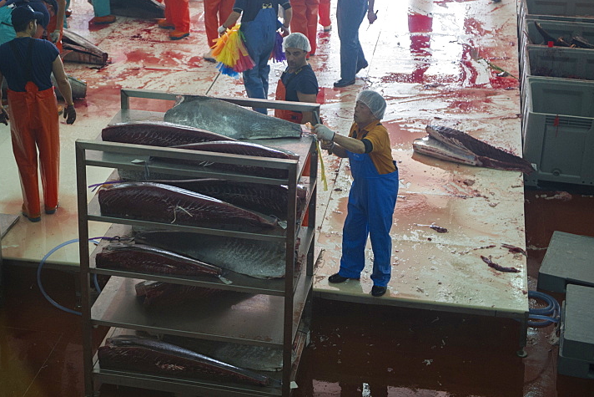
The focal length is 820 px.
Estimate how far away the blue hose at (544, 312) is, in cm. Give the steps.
Edge pixels: (542, 292), (542, 327)
True span ≈ 26.1 cm
Span in the image = 327 − 292 = 35 px
Distance from the camera = focal length × true span ÷ span in the image = 820 × 26.1 ÷ 35 = 611.5 cm
